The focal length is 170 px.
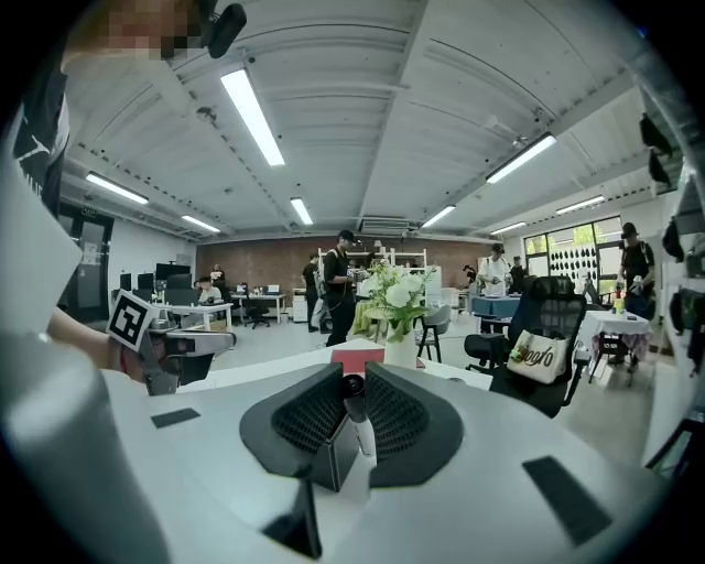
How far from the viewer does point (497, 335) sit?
88.3 centimetres

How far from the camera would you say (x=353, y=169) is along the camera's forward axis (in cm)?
240.7

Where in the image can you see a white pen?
[360,431]

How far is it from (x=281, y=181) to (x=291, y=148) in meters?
0.853

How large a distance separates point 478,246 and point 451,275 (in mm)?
1524

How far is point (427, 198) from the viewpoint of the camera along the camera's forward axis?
3276 mm

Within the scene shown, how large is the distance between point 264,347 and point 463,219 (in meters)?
5.619

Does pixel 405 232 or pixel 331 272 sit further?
pixel 405 232

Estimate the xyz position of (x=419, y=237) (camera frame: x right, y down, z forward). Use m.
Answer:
(1.907, -1.279, 4.535)

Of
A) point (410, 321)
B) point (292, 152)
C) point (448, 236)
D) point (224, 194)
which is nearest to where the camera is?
point (410, 321)

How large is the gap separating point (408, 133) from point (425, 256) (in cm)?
328.8

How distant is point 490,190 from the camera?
249.4 cm

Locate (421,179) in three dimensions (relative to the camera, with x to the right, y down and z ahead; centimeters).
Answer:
(122.4, -184.1, 258.9)

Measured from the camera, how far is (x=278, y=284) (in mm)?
4499

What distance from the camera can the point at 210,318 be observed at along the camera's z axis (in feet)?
7.376

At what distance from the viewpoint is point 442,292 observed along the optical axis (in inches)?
157.47

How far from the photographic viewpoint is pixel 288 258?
14.853ft

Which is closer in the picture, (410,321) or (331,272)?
(410,321)
